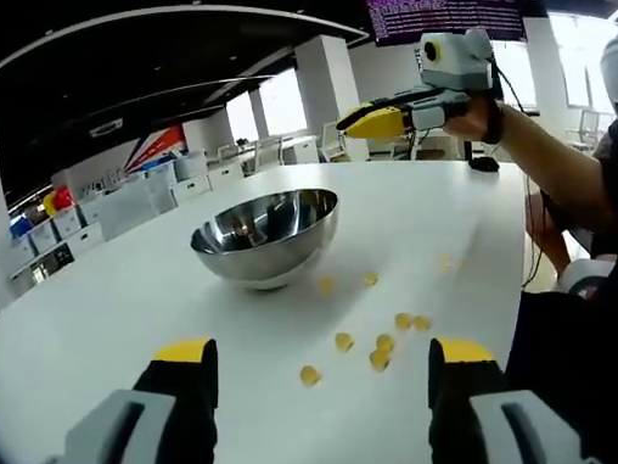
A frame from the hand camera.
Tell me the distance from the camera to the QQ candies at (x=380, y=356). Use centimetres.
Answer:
Looks like 19.4 cm.
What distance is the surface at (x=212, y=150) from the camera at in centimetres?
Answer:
I'd say 638.5 cm.
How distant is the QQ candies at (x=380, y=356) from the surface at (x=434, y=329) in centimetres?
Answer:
They're about 5.7 cm apart.
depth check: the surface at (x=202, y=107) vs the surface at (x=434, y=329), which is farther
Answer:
It would be the surface at (x=202, y=107).
